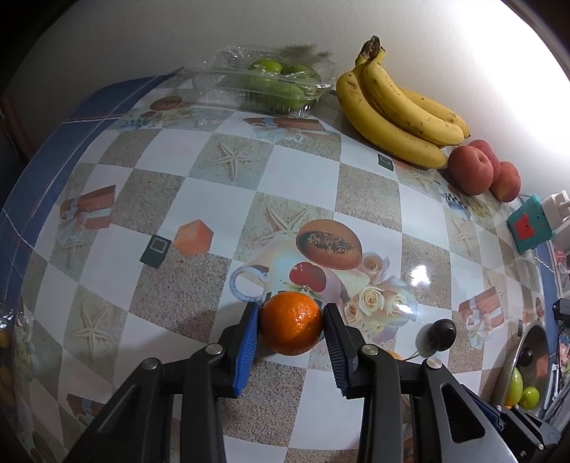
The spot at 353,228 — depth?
Maybe 175 mm.
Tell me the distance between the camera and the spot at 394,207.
I'd say 192 mm.
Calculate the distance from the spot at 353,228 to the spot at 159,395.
I'd say 170 mm.
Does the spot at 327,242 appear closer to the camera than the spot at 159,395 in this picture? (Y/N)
N
